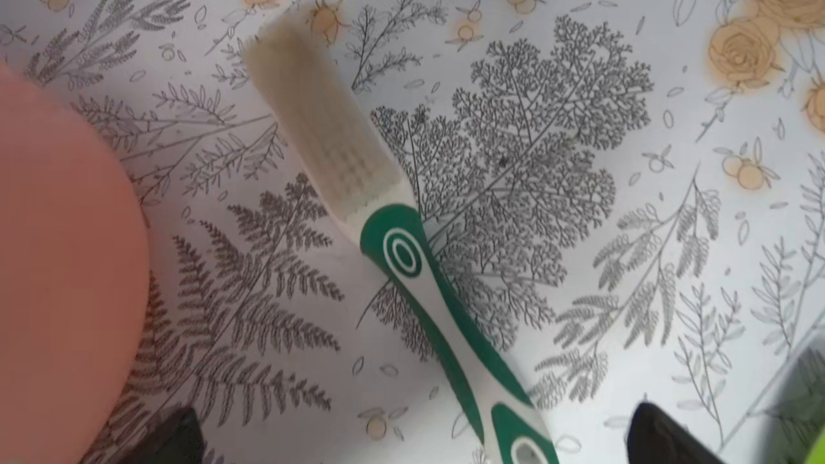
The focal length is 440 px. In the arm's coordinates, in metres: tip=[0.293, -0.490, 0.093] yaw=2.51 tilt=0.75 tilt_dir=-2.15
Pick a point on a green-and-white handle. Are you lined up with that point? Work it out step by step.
Green-and-white handle: pixel (508, 426)
Where the gripper would land if lowered vertically: (419, 375)
Gap right in the picture ≈ 0.031 m
Gap up in the picture ≈ -0.014 m
Picture right, in the arm's axes = (cos(yaw), sin(yaw)) = (cos(2.51), sin(2.51)) = (-0.807, 0.590)
Picture up, in the arm's axes = (-sin(yaw), cos(yaw)) = (-0.590, -0.807)
Move = gap right · picture right + gap up · picture up = 0.031 · (-0.807, 0.590) + (-0.014) · (-0.590, -0.807) = (-0.017, 0.030) m
Goal = tip + move = (0.293, -0.490) + (-0.017, 0.030) = (0.276, -0.460) m
Length of the move = √((-0.017)² + 0.030²) = 0.034 m
Lined up (within 0.02 m)? 0.034 ≥ 0.02, so no
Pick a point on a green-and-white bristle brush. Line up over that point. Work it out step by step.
Green-and-white bristle brush: pixel (358, 178)
Where the gripper would land if lowered vertically: (419, 375)
Gap right in the picture ≈ -0.022 m
Gap up in the picture ≈ 0.067 m
Picture right, in the arm's axes = (cos(yaw), sin(yaw)) = (cos(2.51), sin(2.51)) = (-0.807, 0.590)
Picture up, in the arm's axes = (-sin(yaw), cos(yaw)) = (-0.590, -0.807)
Move = gap right · picture right + gap up · picture up = -0.022 · (-0.807, 0.590) + 0.067 · (-0.590, -0.807) = (-0.022, -0.067) m
Goal = tip + move = (0.293, -0.490) + (-0.022, -0.067) = (0.271, -0.557) m
Length of the move = √((-0.022)² + (-0.067)²) = 0.071 m
Lined up before moving (within 0.02 m)? 0.071 ≥ 0.02, so no
